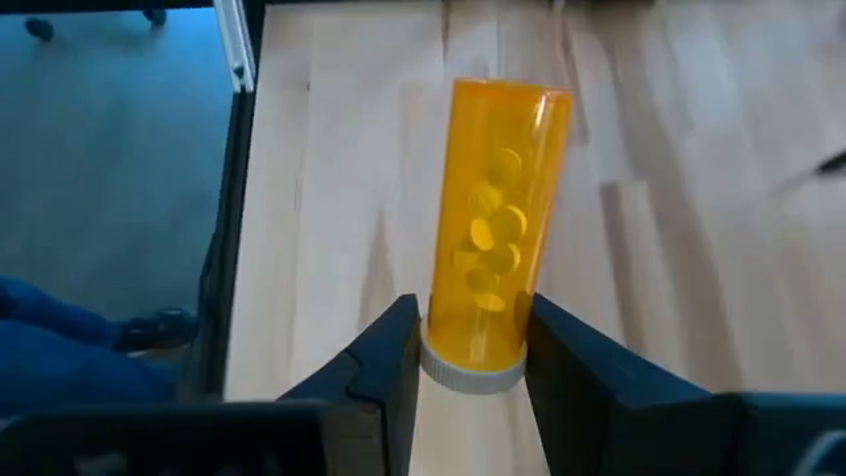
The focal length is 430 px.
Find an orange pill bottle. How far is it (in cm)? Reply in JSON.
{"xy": [493, 210], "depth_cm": 8.2}
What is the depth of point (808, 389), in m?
0.328
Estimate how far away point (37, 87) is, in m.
1.389
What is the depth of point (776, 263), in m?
0.358
